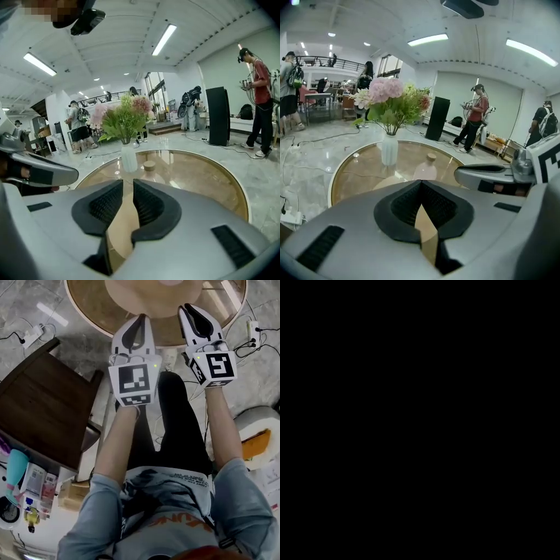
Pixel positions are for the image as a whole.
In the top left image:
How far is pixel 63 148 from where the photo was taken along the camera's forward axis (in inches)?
96.81

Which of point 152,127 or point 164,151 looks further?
point 152,127

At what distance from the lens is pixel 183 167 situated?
36.9 centimetres

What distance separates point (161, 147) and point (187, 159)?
137.4 centimetres

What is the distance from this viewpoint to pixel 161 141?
2193mm

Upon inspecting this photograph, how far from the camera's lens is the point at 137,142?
2.325 metres

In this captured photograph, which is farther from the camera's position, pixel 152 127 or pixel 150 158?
pixel 152 127

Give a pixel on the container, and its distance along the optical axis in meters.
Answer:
(149,165), 0.189 meters

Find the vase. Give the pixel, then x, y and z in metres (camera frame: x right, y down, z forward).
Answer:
(128,158), at (-0.044, 0.073, 0.320)

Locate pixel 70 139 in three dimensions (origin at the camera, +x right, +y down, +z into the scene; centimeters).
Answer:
(-282.3, -0.4, 266.4)

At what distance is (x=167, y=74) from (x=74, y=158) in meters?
5.430

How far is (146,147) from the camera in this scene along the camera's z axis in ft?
6.078

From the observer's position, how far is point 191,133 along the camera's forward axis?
2.330 meters

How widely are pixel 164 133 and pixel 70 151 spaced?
3.578 metres

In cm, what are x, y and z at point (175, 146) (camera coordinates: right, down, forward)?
(72.4, 14.0, 165.4)

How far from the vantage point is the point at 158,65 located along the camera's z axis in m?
2.834

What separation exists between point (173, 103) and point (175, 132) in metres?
1.964

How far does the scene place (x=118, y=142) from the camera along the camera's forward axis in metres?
2.716

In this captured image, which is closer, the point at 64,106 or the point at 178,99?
the point at 64,106
